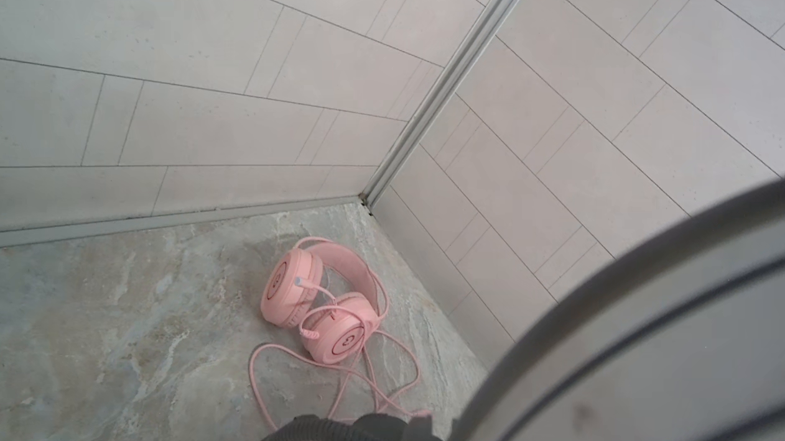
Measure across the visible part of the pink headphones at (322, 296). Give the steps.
True size: about 15.4 cm
Opposite edges: (280, 261), (370, 335)
Apparent size = sqrt((370 - 280)^2 + (335 - 261)^2) = 117 px
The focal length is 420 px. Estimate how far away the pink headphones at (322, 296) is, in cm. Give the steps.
Distance from the camera = focal length * true size / apparent size = 420 * 15.4 / 117 = 55.3 cm
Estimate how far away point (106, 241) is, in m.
0.522
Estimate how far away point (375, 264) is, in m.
0.811
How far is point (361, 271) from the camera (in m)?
0.716
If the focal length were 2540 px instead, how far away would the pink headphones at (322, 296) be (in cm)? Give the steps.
Distance from the camera = focal length * true size / apparent size = 2540 * 15.4 / 117 = 334.3 cm
